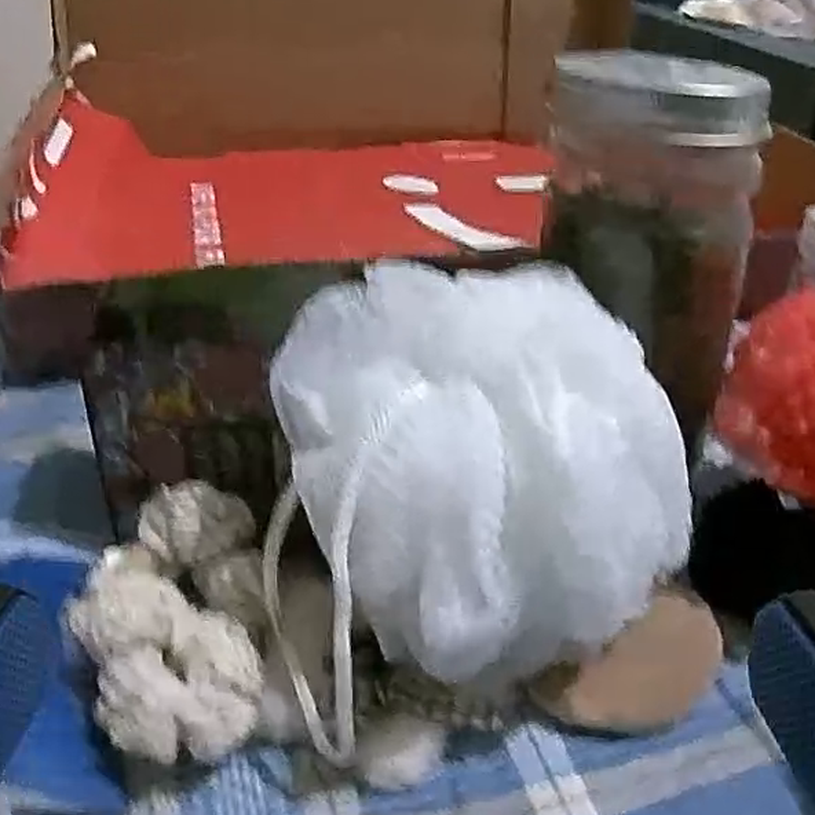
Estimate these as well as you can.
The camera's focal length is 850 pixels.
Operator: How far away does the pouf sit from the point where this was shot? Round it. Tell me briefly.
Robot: The camera is 15 cm from the pouf.
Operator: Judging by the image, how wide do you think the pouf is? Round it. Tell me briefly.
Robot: Best guess: 8 cm.
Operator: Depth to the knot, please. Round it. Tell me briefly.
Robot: 16 cm, roughly.
